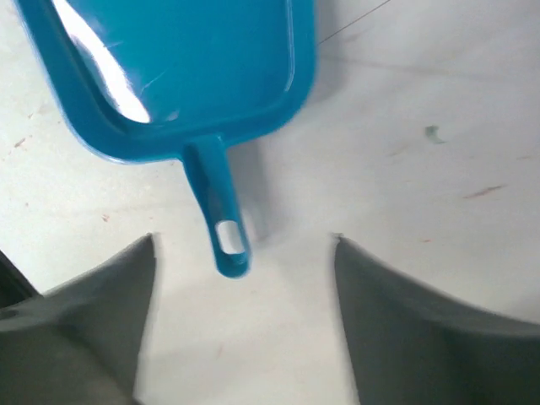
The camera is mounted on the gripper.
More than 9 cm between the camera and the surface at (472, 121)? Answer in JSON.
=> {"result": true}
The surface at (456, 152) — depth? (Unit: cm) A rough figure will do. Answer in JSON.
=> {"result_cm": 20}
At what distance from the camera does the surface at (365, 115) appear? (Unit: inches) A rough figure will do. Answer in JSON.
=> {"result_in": 7}
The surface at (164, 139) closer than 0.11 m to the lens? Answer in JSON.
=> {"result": false}
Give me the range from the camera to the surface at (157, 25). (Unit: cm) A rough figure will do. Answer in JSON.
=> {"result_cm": 17}
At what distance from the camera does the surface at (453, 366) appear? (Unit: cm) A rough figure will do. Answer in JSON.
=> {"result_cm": 6}
